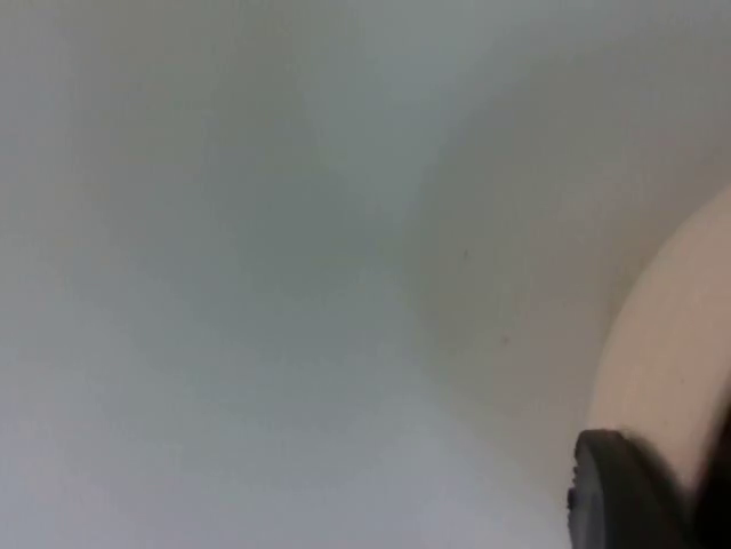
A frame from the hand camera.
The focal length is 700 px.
From the lens, the spot at pixel (83, 119) is about 172mm away.
Relative to the camera, the spot at pixel (271, 482) sits at a depth of 185mm.
The spot at pixel (201, 265) appears at a camera distance of 178mm.
